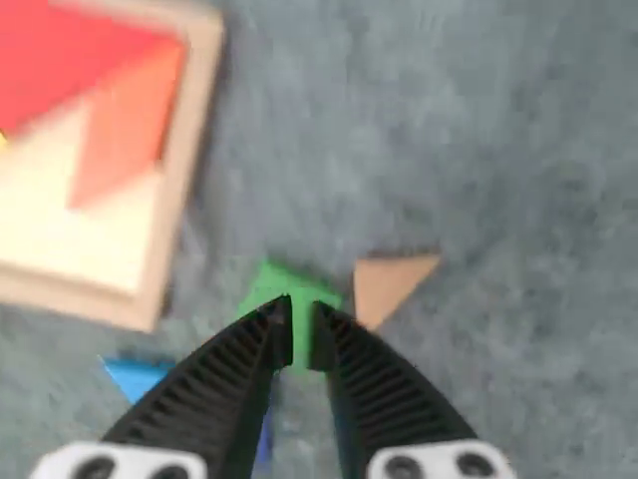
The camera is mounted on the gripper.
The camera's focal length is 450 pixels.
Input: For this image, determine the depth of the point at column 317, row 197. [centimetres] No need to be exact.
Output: About 17 cm.
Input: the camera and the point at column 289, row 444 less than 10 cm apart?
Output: No.
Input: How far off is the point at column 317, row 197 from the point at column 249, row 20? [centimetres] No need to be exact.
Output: About 7 cm.
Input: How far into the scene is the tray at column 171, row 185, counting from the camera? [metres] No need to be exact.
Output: About 0.16 m.
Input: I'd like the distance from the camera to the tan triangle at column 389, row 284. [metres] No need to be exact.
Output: About 0.17 m.
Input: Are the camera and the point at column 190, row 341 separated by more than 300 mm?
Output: No.
